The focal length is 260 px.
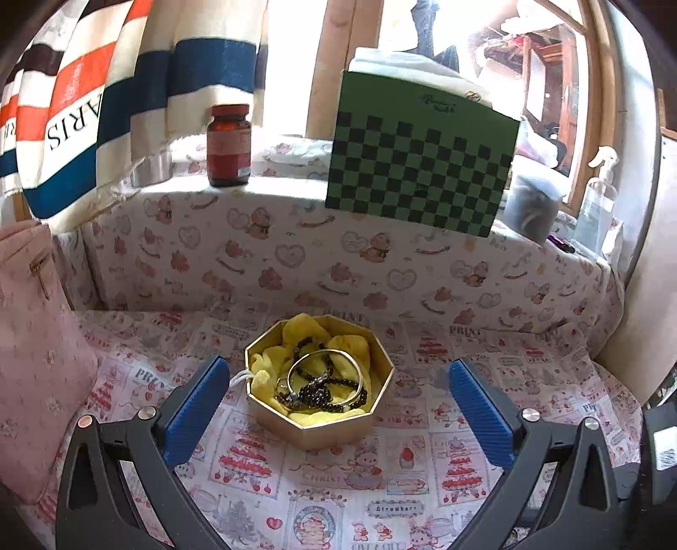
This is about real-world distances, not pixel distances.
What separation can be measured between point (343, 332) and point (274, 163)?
0.253 m

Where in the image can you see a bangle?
(326, 375)

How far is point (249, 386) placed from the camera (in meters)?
0.178

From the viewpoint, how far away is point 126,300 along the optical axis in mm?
330

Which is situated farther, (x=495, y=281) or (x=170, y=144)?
(x=495, y=281)

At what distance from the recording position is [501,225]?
29.6 cm

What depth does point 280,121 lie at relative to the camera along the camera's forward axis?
1.167 feet

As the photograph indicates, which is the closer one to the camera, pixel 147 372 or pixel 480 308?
pixel 147 372

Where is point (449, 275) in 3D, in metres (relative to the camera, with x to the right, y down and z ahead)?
(0.137, -0.009, 0.295)

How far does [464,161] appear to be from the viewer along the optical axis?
20.0 centimetres

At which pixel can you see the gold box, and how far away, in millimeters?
(320, 423), 156 millimeters

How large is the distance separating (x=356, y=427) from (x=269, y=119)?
0.433m

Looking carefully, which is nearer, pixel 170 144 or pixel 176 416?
pixel 176 416

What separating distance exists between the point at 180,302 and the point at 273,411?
0.879 feet

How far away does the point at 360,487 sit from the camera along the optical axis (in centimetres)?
14.8

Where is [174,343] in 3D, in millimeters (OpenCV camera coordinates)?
(-192, 72, 257)

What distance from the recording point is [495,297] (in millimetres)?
308

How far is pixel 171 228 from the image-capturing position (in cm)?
27.9

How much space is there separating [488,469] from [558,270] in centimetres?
29.0
